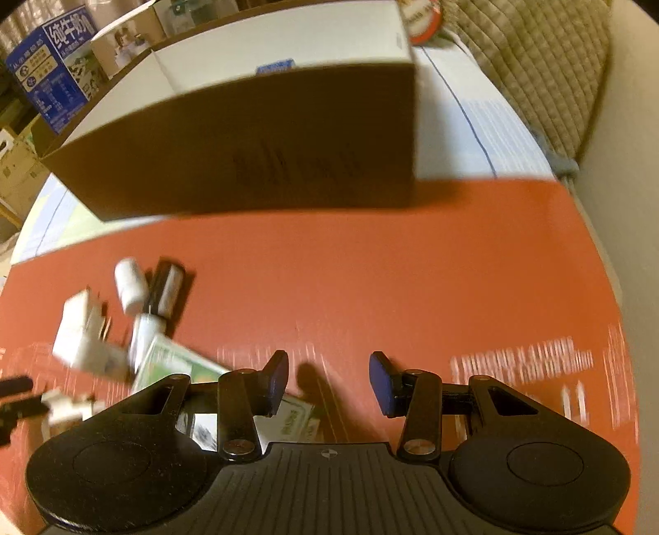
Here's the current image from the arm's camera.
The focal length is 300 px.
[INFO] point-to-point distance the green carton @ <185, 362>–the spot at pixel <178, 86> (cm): 42.6
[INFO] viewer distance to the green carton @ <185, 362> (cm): 16.2
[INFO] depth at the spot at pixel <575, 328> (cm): 16.1
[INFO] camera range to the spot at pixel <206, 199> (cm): 24.0
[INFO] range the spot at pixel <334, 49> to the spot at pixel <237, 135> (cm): 24.5
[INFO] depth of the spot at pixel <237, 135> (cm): 17.2
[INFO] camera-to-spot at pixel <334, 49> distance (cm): 30.1
